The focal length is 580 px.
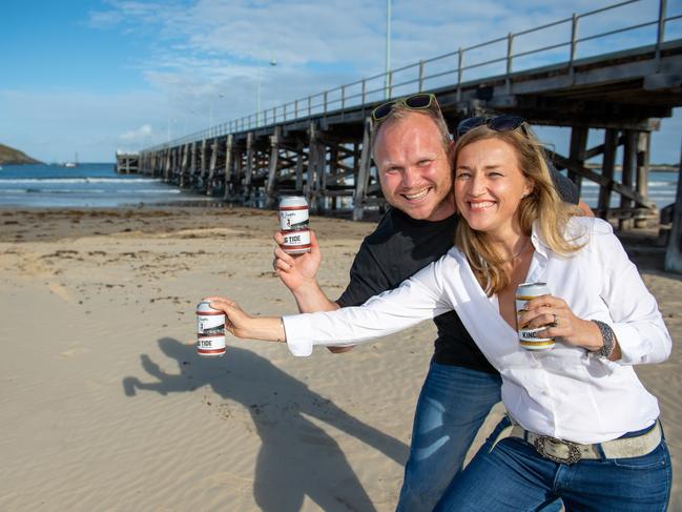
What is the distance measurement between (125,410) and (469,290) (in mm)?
3670

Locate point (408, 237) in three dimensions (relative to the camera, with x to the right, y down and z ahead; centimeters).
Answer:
(31, -9, 272)

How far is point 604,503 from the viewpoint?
6.41ft

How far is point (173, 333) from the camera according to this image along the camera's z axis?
6.79 meters

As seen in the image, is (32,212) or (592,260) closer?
(592,260)

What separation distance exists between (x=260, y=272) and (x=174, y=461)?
20.9 feet

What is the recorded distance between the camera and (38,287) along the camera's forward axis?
8895 mm

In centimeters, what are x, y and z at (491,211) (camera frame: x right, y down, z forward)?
(56, -16, 218)

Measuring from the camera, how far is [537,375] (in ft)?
6.64

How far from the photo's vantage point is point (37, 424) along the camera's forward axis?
15.0 feet

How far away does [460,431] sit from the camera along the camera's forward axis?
8.59 ft

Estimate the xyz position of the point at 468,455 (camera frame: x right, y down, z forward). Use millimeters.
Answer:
(903, 1418, 4152)

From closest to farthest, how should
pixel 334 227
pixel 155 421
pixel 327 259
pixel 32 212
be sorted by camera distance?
pixel 155 421 < pixel 327 259 < pixel 334 227 < pixel 32 212

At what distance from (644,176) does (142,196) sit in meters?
28.6

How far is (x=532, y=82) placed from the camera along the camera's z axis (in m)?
11.9

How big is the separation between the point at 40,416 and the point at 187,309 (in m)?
3.24

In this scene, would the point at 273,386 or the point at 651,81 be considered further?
the point at 651,81

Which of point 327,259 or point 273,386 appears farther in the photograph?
point 327,259

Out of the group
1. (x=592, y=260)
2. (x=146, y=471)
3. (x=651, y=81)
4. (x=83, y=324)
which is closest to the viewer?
(x=592, y=260)

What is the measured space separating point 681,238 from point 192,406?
28.3 ft

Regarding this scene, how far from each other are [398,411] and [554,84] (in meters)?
8.63

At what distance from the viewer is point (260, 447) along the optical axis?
429cm

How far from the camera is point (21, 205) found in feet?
87.3
